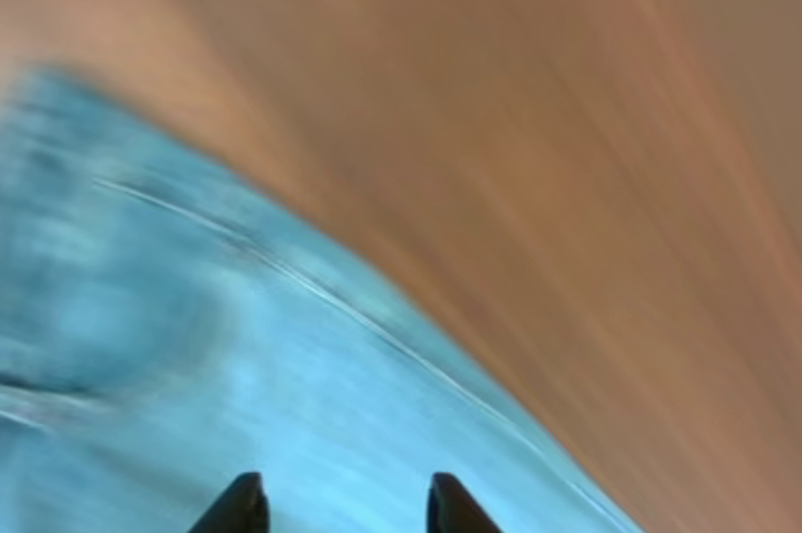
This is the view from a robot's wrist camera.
Is the jeans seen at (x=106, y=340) positioned to the left or right of the gripper in this frame? Reply in plain English.
Left, judging by the image.

Report the distance the jeans lies ahead of the fingertips along the gripper's heading. Reply in plain English.
About 15.9 cm, forward only.

